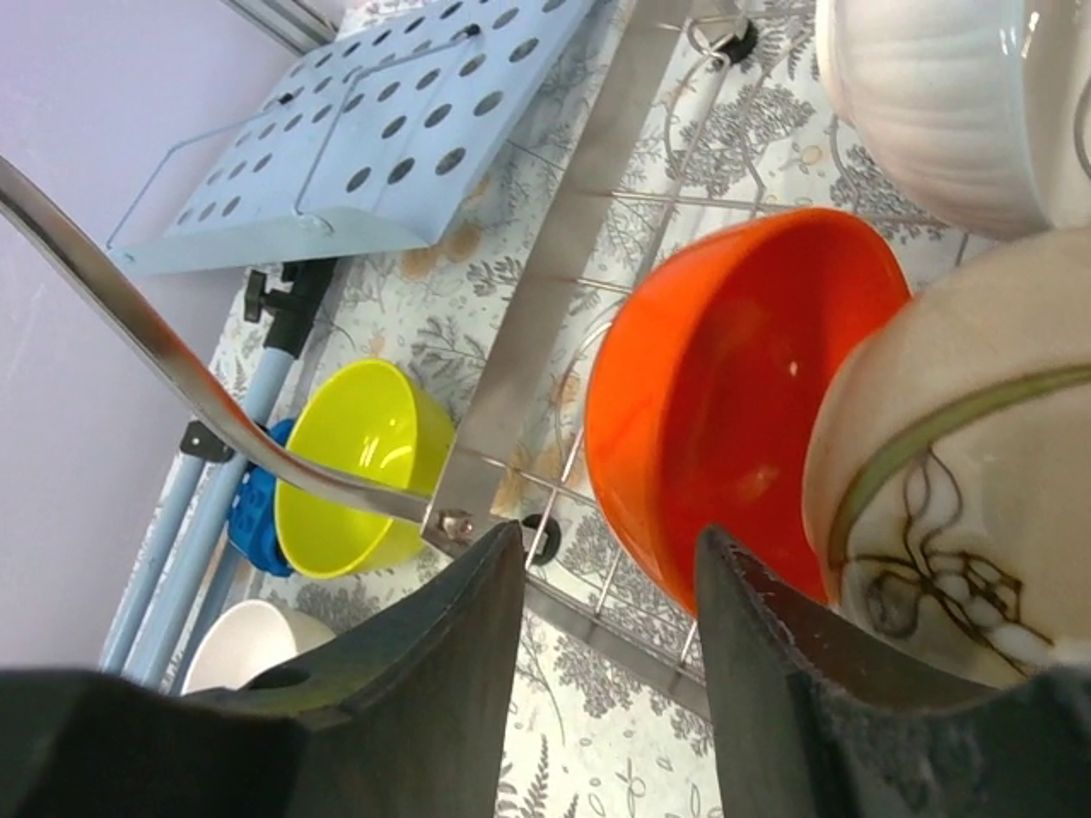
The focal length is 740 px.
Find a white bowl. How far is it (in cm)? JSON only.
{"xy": [260, 636], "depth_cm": 39.6}
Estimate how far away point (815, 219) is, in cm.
17.5
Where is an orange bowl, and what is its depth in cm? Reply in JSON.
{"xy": [741, 323], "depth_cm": 19.7}
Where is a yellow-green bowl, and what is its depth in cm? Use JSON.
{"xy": [376, 427], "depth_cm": 41.2}
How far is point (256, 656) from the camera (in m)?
0.403
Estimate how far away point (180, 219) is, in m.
0.595
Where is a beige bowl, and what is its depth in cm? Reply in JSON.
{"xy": [1018, 545], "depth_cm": 10.6}
